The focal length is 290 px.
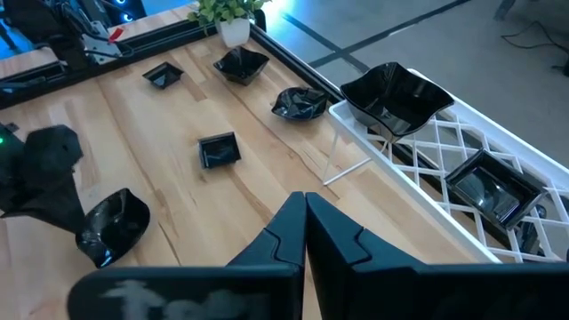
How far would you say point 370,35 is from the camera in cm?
230.2

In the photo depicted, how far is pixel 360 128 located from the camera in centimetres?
31.0

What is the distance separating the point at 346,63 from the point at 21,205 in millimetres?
2035

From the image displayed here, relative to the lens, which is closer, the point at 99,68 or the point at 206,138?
the point at 206,138

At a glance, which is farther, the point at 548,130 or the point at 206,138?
the point at 548,130

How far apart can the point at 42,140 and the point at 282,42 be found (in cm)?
217.5

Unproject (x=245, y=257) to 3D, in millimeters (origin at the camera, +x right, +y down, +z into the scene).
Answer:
(-8, 21, 61)

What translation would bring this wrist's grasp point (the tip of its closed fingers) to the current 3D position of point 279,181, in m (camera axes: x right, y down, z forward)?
(-0.016, 0.017, 0.339)

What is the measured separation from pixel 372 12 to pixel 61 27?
2557 millimetres

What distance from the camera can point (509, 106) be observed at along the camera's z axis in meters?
1.815

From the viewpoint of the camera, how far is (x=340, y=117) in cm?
31.5

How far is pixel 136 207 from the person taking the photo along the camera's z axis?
0.390 m

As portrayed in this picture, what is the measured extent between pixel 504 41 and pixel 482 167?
2.691 meters

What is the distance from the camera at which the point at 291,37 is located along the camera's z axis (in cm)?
229.9

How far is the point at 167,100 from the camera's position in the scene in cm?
56.2

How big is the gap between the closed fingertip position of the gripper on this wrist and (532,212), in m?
0.250

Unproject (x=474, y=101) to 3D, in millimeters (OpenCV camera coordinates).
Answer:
(1219, -364, 1833)

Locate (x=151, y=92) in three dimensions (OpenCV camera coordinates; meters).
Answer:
(-0.262, -0.131, 0.575)

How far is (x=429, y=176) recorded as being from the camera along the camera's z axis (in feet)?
1.456

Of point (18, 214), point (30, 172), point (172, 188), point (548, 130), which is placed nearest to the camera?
point (30, 172)

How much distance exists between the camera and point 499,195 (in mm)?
259

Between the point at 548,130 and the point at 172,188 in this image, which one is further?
the point at 548,130

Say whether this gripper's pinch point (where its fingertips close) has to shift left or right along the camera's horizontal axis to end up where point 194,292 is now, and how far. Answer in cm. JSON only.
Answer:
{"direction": "left", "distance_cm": 2.1}

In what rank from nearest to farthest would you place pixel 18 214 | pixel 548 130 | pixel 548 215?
pixel 548 215 < pixel 18 214 < pixel 548 130

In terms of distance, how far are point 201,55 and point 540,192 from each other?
63.1 centimetres

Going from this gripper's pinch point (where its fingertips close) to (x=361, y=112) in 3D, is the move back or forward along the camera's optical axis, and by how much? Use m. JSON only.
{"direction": "forward", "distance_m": 0.180}

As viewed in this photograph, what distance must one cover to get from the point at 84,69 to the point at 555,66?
111.39 inches
